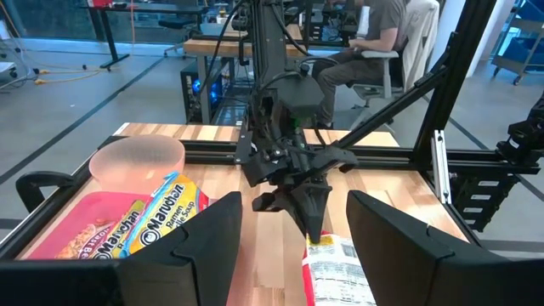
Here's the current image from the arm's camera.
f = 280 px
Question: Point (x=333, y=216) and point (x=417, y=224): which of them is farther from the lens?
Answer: point (x=333, y=216)

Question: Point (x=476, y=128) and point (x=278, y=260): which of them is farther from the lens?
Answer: point (x=476, y=128)

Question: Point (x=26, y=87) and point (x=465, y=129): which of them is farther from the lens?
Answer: point (x=26, y=87)

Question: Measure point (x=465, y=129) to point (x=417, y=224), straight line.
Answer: 316cm

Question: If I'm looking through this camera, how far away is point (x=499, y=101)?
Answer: 330cm

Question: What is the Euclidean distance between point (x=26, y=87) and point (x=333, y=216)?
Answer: 417cm

